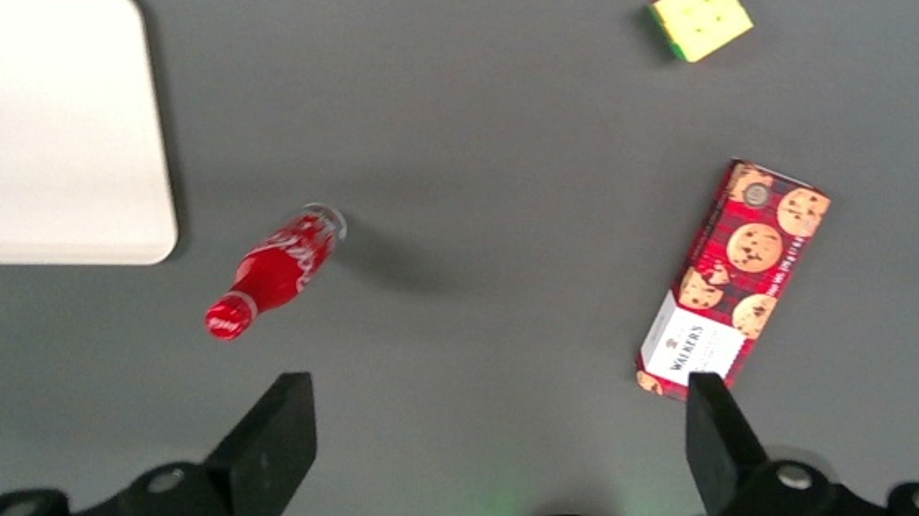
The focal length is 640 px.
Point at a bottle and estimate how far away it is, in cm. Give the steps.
Position in the image: (275, 271)
Opposite edges: (255, 248), (295, 297)
Apparent size = √((295 − 255)² + (297 − 248)²) = 63 px
Physical size ≈ 5.1 cm
Depth = focal length × physical size ÷ apparent size = 640 × 5.1 ÷ 63 = 51.8 cm
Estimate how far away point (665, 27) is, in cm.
52.1
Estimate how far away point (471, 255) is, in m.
0.62
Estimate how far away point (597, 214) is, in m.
0.61
